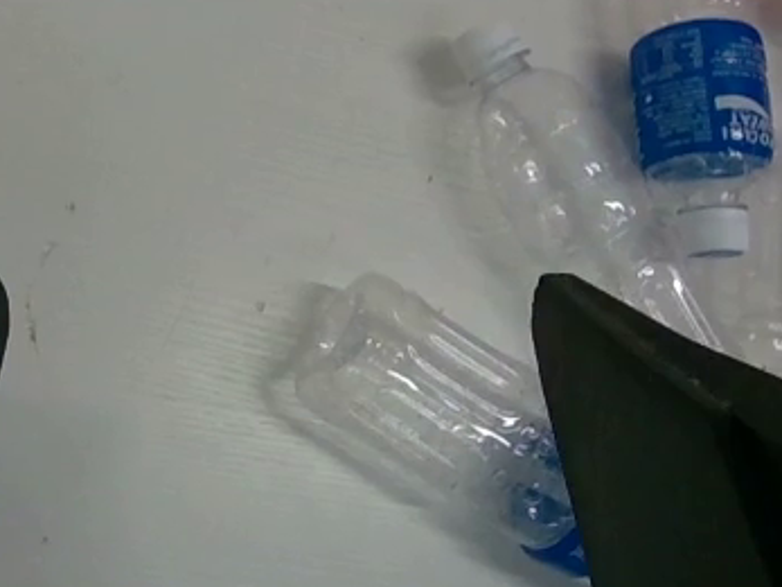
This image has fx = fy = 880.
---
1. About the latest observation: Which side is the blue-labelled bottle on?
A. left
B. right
B
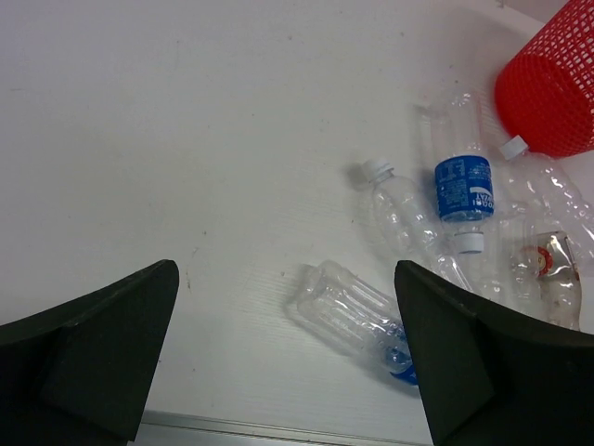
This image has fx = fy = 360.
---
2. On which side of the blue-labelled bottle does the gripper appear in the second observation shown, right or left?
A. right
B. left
B
